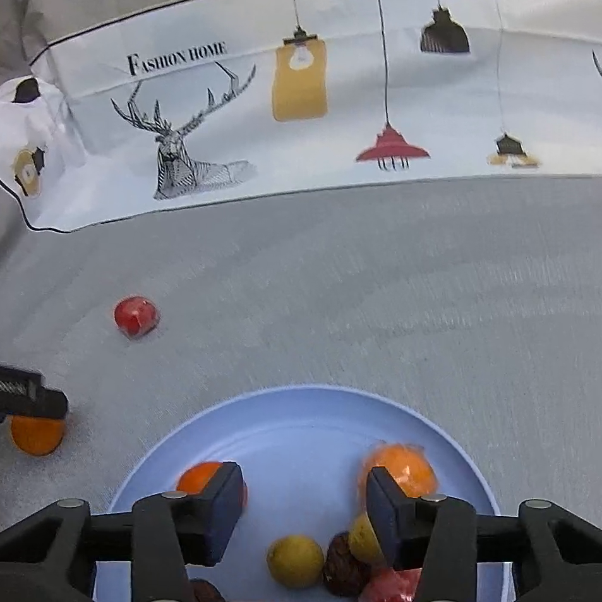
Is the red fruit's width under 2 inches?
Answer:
Yes.
